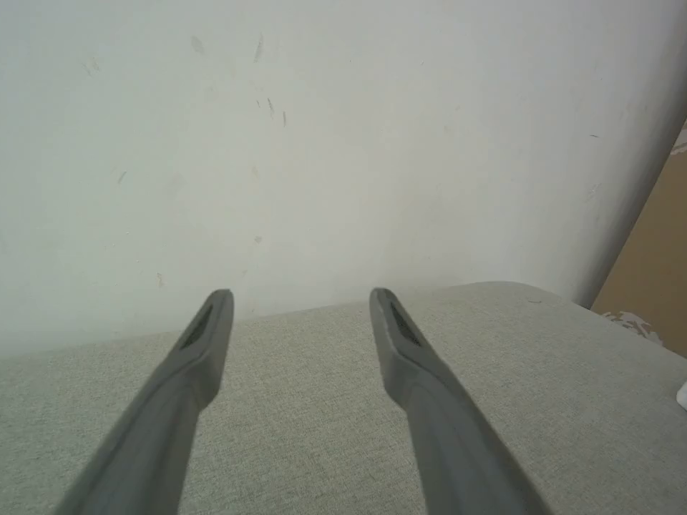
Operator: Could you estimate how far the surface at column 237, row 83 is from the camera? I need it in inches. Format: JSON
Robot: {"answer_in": 15.0}
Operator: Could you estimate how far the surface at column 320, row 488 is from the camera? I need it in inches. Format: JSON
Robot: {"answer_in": 7.5}
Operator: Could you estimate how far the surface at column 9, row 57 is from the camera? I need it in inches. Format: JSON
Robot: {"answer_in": 10.8}
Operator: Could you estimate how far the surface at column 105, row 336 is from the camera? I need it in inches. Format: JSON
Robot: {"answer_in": 16.3}
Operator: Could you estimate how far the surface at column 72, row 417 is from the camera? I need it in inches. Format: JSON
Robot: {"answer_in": 8.6}
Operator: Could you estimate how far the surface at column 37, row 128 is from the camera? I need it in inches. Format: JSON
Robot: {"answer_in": 12.0}
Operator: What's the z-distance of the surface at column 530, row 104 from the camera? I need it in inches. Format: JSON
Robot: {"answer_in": 24.7}
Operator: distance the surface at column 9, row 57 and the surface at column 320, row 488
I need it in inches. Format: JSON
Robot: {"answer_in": 16.9}
